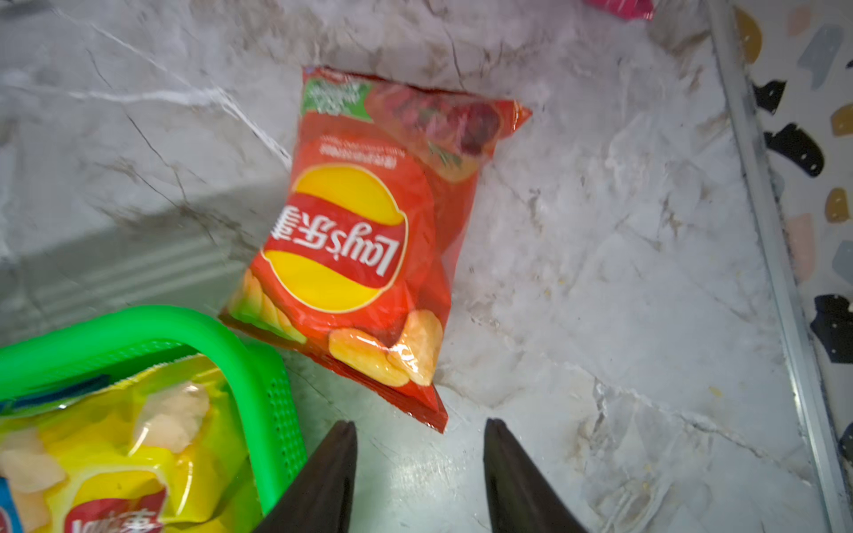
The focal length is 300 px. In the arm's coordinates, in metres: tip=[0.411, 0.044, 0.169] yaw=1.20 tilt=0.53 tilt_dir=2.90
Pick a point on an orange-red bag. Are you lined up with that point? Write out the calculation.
Orange-red bag: pixel (342, 293)
Spot straight below the gripper: (432, 367)
Gap right in the picture ≈ -0.051 m
Gap up in the picture ≈ 0.039 m
Picture right, in the arm's axes = (cos(yaw), sin(yaw)) = (cos(1.20), sin(1.20)) = (0.362, 0.932)
Picture up, in the arm's axes = (-sin(yaw), cos(yaw)) = (-0.932, 0.362)
Move = gap right × picture right + gap up × picture up = -0.051 × (0.362, 0.932) + 0.039 × (-0.932, 0.362) = (-0.055, -0.033) m
New position = tip + move = (0.411, 0.044) + (-0.055, -0.033) = (0.356, 0.011) m
Length of the move = √((-0.055)² + (-0.033)²) = 0.064 m
Lined up (within 0.02 m)? 0.064 ≥ 0.02, so no
